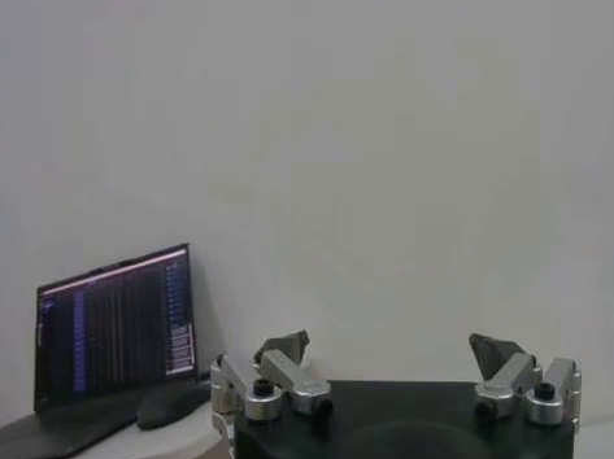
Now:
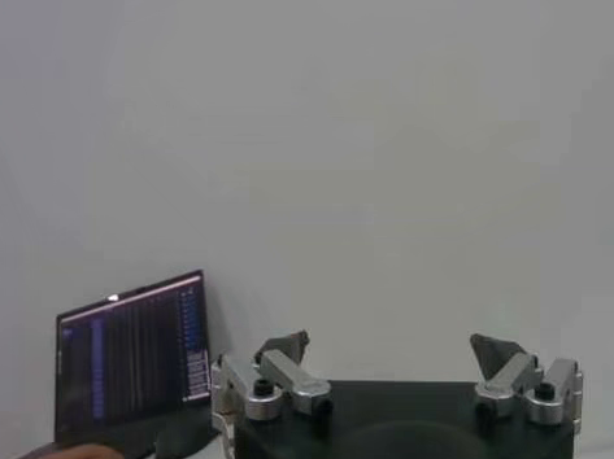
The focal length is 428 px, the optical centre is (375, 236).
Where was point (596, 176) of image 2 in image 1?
[583, 158]
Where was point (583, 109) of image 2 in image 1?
[573, 91]
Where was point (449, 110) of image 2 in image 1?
[441, 88]
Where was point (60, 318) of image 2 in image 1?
[41, 290]
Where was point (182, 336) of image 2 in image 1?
[166, 310]
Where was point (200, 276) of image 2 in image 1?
[186, 250]
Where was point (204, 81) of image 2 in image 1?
[193, 51]
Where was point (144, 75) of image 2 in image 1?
[131, 44]
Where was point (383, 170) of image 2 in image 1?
[373, 147]
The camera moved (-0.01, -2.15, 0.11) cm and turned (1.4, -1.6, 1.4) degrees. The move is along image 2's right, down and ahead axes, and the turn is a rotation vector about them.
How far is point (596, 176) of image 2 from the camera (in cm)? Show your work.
In image 1: (583, 158)
Lens distortion: small
Corrected for the turn = (583, 158) rotated by (-1.4, 1.6, -1.4) degrees = (595, 162)
Parallax in y = 162 - 176 = -14 px
Pixels from centre = 162 - 236 = -74 px
Depth = (focal length * move down - pixels from centre * move ahead) / parallax = (428 * (-2.15) - (-74) * 0.11) / (-14) = (-920.2 - (-8.14)) / (-14) = -912.06 / (-14) = 65.1 cm
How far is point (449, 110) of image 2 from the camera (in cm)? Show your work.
In image 1: (441, 88)
Lens distortion: small
Corrected for the turn = (441, 88) rotated by (-1.4, 1.6, -1.4) degrees = (449, 97)
Parallax in y = 97 - 110 = -13 px
Pixels from centre = 97 - 236 = -139 px
Depth = (focal length * move down - pixels from centre * move ahead) / parallax = (428 * (-2.15) - (-139) * 0.11) / (-13) = (-920.2 - (-15.29)) / (-13) = -904.91 / (-13) = 69.6 cm
